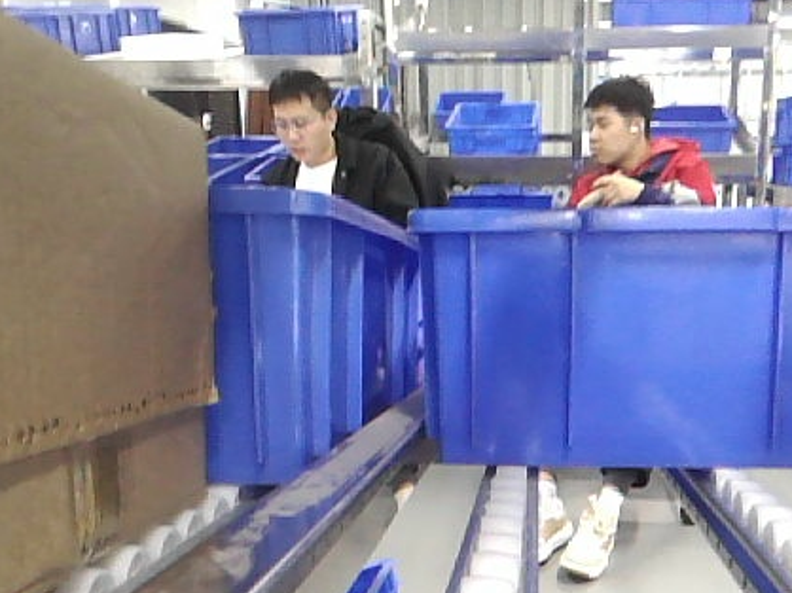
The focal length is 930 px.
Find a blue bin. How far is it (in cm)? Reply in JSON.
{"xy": [645, 336], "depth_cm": 62.5}
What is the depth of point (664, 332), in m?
0.624
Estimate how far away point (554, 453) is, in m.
0.649
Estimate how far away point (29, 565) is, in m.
0.355
